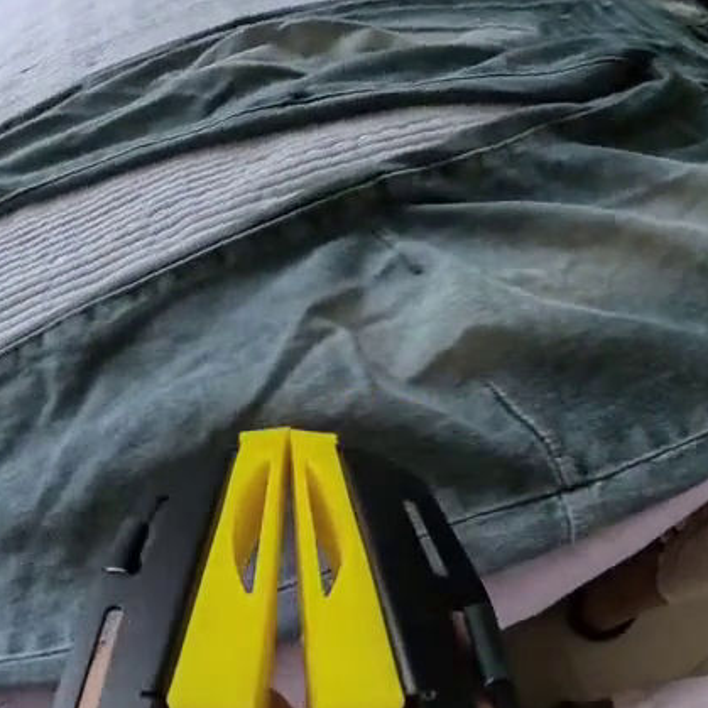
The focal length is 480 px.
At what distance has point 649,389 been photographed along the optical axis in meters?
0.246

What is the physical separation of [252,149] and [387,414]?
0.785 ft

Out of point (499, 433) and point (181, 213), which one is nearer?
point (499, 433)

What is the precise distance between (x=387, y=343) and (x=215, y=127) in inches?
9.02

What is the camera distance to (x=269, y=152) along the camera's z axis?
340 mm

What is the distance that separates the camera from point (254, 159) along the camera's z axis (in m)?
0.337

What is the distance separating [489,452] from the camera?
0.222 metres

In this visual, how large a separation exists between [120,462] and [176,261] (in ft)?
0.407

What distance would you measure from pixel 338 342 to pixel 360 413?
0.141ft

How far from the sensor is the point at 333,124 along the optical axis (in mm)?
350

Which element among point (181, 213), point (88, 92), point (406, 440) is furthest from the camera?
point (88, 92)

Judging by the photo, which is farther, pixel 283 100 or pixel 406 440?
pixel 283 100

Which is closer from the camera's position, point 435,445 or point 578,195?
point 435,445

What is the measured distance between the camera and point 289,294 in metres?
0.267

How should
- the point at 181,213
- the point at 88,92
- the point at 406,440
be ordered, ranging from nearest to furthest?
the point at 406,440 < the point at 181,213 < the point at 88,92

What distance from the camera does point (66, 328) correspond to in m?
0.249

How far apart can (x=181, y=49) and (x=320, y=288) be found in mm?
354

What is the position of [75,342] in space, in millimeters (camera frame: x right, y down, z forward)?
(-161, -11, 247)

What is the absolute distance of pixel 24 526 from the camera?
0.205m

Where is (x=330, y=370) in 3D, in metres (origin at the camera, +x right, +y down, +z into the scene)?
(-0.011, 0.008, 0.231)

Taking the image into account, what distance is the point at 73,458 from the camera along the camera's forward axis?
22.1cm

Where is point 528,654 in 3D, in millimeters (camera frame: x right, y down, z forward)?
(296, 472, 647)

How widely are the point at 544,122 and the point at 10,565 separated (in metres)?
0.469
